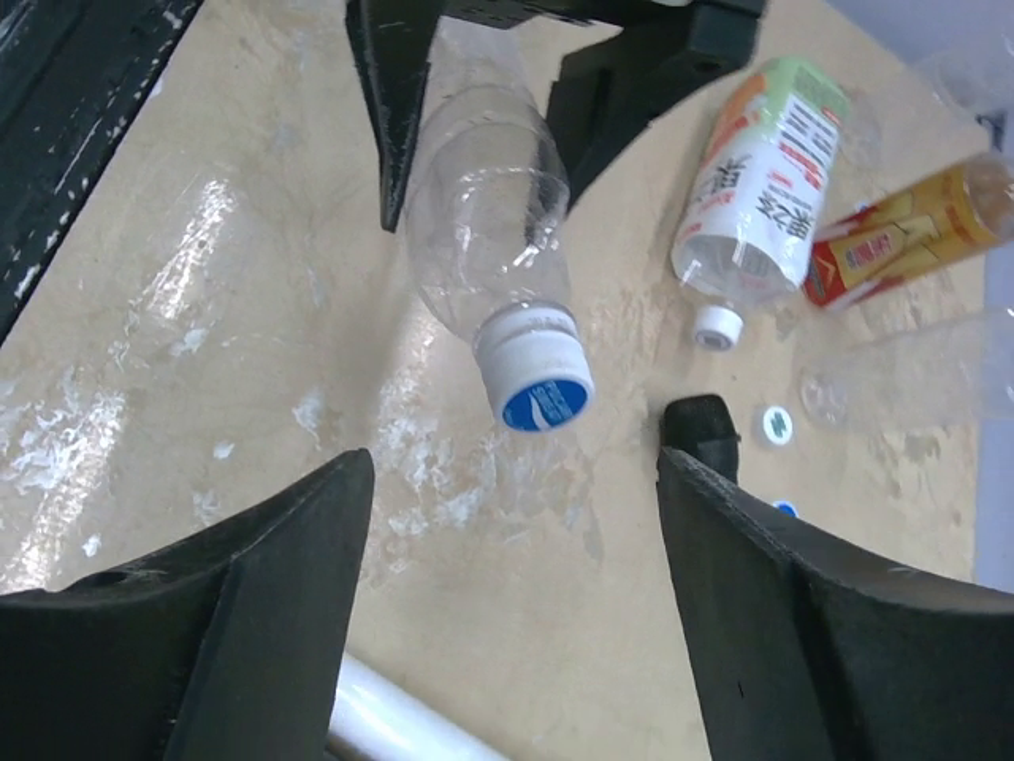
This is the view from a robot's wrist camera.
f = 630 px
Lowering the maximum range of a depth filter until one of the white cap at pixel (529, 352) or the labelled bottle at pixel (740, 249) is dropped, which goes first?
the labelled bottle
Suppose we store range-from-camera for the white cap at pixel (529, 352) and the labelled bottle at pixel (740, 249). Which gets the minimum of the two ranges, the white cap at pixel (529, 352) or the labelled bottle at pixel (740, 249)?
the white cap
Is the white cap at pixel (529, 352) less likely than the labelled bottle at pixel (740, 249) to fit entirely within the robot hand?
no
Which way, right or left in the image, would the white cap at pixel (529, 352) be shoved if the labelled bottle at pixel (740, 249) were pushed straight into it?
left
